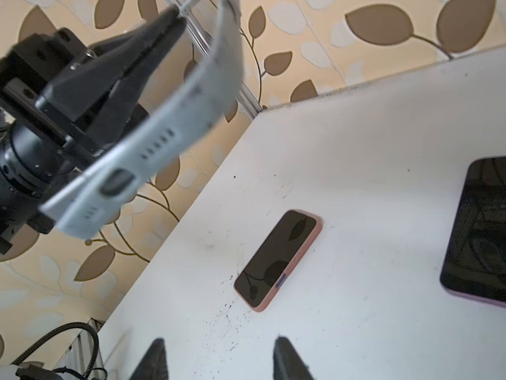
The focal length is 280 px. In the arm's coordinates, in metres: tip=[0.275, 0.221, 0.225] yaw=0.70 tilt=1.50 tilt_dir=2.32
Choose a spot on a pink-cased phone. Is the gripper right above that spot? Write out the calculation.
Pink-cased phone: at (259, 308)
Going straight down, the gripper lands: below the picture
Gap right in the picture: about -0.097 m
Gap up in the picture: about 0.191 m
Picture right, in the arm's axes = (cos(yaw), sin(yaw)) = (cos(0.70), sin(0.70)) = (0.765, 0.644)
Picture up, in the arm's axes = (-sin(yaw), cos(yaw)) = (-0.644, 0.765)
Move = gap right * picture right + gap up * picture up = -0.097 * (0.765, 0.644) + 0.191 * (-0.644, 0.765) = (-0.197, 0.084) m
Target = tip + move = (0.275, 0.221) + (-0.197, 0.084) = (0.078, 0.305) m
Length of the move = sqrt((-0.197)^2 + 0.084^2) = 0.214 m
Lined up (within 0.02 m)? 0.214 >= 0.02, so no
